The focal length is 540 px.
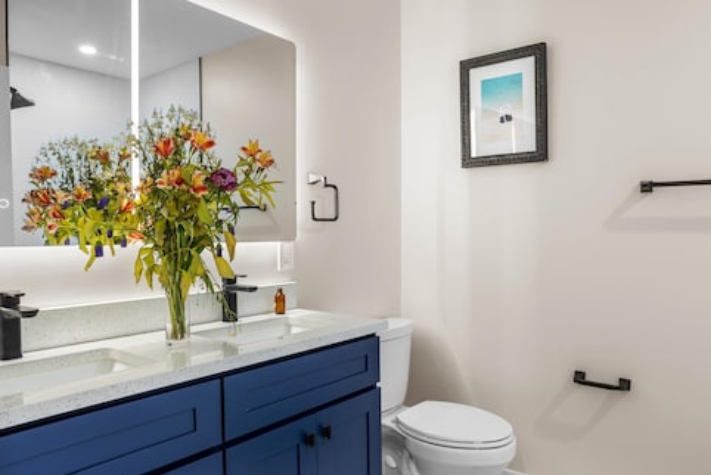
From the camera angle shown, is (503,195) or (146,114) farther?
(503,195)

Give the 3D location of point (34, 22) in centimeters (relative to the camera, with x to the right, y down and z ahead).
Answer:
(-88, -59, 157)

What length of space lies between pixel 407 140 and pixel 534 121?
680 mm

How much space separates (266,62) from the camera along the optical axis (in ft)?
6.95

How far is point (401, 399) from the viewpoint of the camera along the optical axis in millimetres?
2390

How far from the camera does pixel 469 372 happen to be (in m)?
2.51

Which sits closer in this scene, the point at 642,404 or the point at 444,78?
the point at 642,404

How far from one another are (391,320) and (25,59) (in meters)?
1.63

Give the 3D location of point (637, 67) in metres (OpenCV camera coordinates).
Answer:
(1.09, -0.66, 2.00)

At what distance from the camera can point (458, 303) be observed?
254 cm

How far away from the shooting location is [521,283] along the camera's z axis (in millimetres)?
2331

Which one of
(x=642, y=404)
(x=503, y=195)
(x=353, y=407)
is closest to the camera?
(x=353, y=407)

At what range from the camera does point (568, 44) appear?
218 cm

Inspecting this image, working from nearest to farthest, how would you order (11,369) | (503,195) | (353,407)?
(11,369) → (353,407) → (503,195)

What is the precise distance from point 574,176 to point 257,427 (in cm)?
156

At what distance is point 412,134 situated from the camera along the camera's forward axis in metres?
2.71

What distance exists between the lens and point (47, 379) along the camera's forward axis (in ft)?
4.65

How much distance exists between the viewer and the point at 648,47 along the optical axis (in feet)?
6.48

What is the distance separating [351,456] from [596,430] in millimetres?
1068

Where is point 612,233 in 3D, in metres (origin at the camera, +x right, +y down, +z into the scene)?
(1.02, -0.01, 2.07)

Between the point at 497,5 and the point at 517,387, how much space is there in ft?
5.61

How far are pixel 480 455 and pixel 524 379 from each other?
1.89ft

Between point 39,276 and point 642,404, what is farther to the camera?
point 642,404
